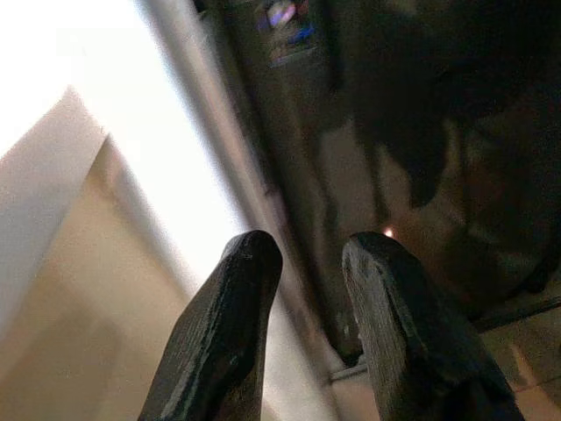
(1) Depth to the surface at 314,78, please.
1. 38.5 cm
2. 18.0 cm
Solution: 1
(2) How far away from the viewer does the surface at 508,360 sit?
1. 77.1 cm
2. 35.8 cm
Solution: 1
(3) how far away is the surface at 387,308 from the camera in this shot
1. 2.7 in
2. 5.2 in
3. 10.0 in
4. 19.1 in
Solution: 1
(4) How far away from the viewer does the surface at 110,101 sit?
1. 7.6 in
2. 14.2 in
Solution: 1
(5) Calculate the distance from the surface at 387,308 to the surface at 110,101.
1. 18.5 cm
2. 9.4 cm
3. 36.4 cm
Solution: 1
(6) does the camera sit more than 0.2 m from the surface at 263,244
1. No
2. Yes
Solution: 1
